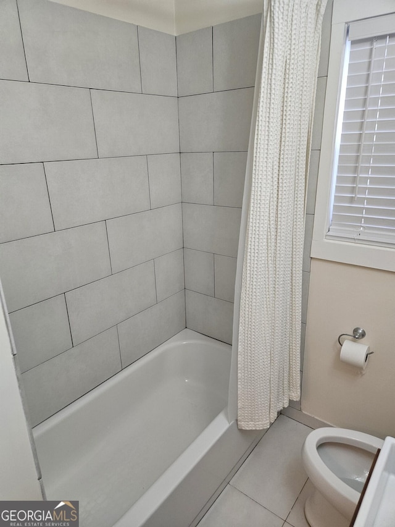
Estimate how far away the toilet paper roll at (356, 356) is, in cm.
160.7
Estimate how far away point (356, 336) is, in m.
1.63
